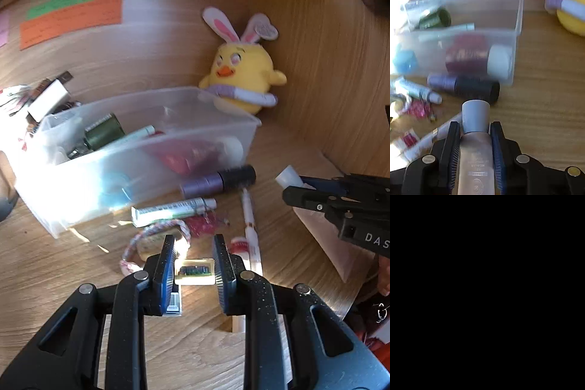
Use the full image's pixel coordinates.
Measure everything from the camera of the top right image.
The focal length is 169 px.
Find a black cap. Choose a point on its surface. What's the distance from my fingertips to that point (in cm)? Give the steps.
Where the fingertips would meet: pixel (474, 132), depth ≈ 12.9 cm
Black cap: pixel (465, 85), depth ≈ 17.7 cm
Ahead = object depth - fingertip depth = 17.7 - 12.9 = 4.8 cm
Right of the fingertips ≈ -0.9 cm
Down from the fingertips ≈ -3.7 cm
Distance = √(ahead² + right² + down²) = √(4.8² + (-0.9)² + (-3.7)²) = 6.1 cm
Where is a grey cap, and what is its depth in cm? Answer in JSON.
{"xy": [475, 117], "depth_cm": 11.3}
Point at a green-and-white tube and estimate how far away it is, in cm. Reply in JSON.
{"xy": [416, 90], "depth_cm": 19.7}
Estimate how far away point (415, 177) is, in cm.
6.3
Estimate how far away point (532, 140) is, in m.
0.14
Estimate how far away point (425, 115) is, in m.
0.18
